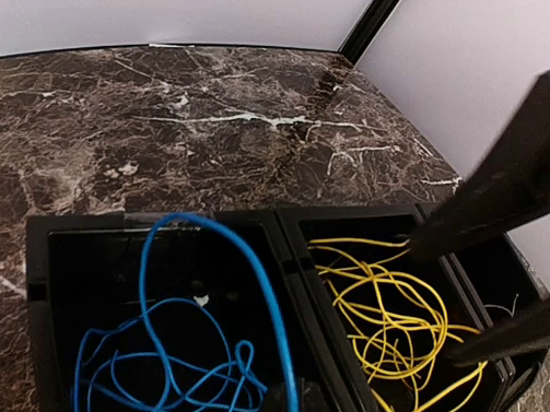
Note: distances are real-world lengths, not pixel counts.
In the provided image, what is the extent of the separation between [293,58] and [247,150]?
0.243 meters

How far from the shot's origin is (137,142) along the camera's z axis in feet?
0.945

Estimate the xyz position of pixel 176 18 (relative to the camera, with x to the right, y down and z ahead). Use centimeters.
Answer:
(-12.1, -22.8, 40.9)

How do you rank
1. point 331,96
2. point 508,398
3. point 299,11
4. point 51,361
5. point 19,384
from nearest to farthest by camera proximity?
point 51,361
point 19,384
point 508,398
point 331,96
point 299,11

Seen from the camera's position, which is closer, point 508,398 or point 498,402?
point 498,402

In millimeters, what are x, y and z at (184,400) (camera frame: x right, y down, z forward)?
(-50, 106, 183)

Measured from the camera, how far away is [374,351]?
25.0 centimetres

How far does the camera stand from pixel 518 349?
84 millimetres

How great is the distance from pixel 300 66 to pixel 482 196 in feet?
1.431

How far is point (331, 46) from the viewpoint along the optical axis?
643mm

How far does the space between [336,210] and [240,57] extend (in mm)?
311

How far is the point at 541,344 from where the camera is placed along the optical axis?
3.10 inches

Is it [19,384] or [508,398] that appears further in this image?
[508,398]

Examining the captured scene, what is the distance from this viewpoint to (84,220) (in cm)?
14.3

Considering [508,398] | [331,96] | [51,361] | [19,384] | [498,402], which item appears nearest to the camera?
[51,361]

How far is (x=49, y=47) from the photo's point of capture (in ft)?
1.082

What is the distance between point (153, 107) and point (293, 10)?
30.8 centimetres

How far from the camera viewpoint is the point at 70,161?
0.248m

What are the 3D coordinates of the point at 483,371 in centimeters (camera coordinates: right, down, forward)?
(13.2, 10.5, 19.7)

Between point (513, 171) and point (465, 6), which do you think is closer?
point (513, 171)

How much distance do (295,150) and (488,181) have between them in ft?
0.895

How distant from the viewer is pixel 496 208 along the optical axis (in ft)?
0.395

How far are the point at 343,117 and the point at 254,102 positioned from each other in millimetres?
130
